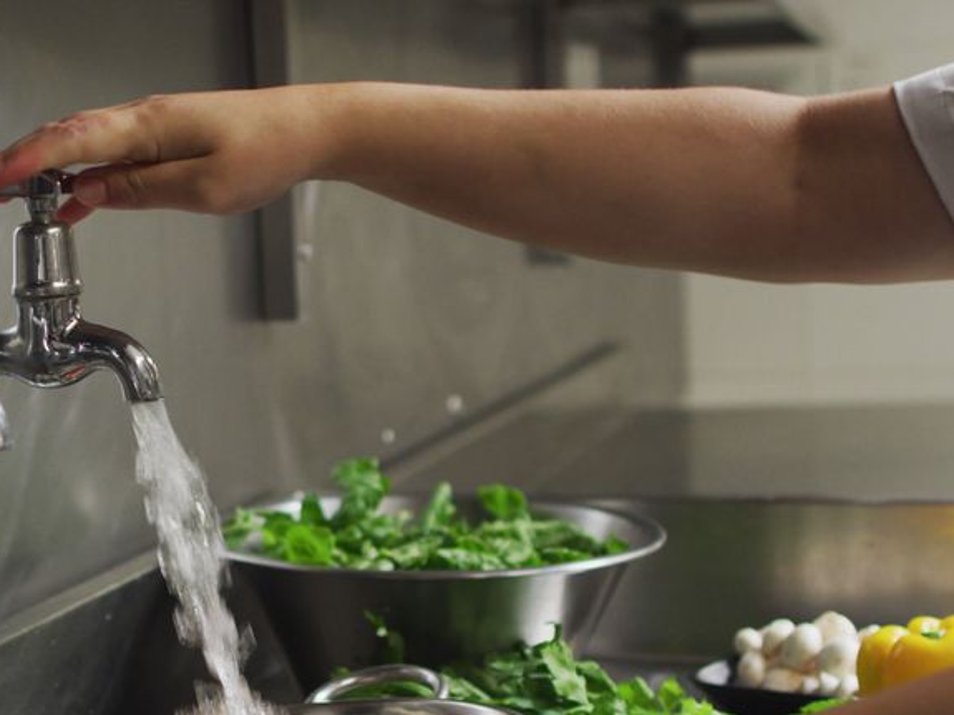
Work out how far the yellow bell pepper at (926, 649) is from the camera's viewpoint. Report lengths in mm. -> Around 1813 mm.
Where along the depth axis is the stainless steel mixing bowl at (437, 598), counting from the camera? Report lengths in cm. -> The stainless steel mixing bowl at (437, 598) sits about 178.1 cm away.
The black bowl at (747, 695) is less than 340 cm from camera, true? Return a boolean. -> true
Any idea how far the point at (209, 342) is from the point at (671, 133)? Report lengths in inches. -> Estimated: 20.2 in.
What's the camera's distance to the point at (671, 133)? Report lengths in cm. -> Somewhere near 167.0 cm.
